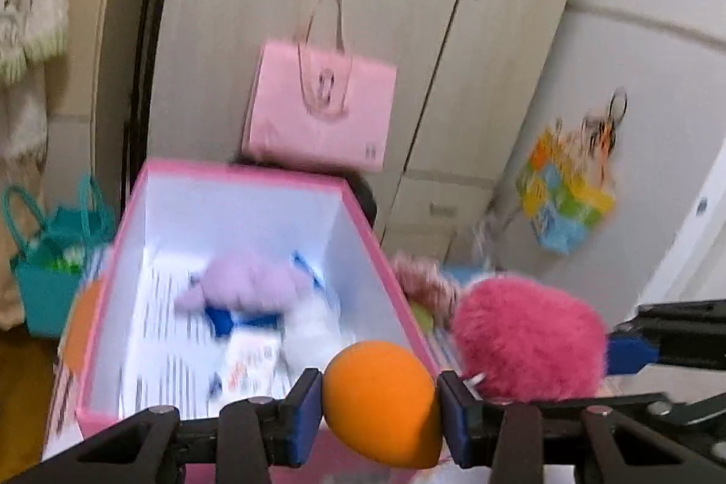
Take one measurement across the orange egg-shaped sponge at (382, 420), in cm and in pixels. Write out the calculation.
Actual size ≈ 4.0 cm
Opposite edges: (382, 341), (382, 463)
Size in the image = 463 - 341 = 122 px
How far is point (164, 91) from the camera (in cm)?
91.1
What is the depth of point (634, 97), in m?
0.905
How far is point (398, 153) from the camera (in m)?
1.223
